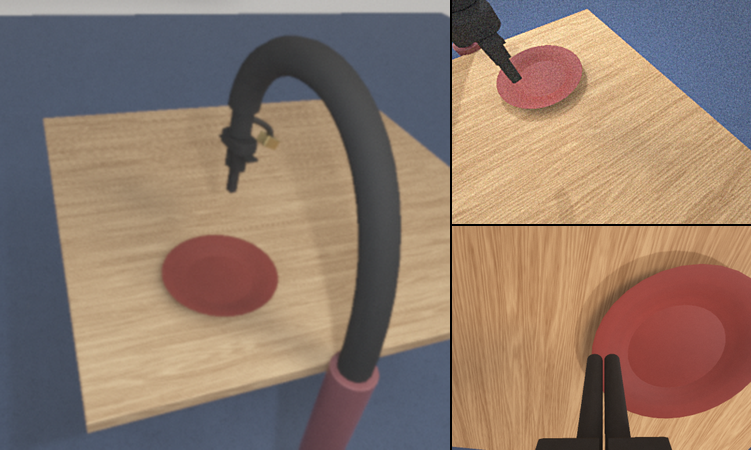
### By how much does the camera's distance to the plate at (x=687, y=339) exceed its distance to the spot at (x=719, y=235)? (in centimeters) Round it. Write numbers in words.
six centimetres

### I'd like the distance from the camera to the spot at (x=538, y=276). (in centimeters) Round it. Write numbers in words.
twenty-three centimetres

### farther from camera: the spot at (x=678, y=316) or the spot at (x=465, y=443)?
the spot at (x=465, y=443)

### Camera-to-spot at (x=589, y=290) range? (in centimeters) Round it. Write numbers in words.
twenty-four centimetres

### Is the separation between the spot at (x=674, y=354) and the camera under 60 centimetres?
yes

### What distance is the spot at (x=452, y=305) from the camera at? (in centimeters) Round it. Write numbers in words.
twenty-five centimetres

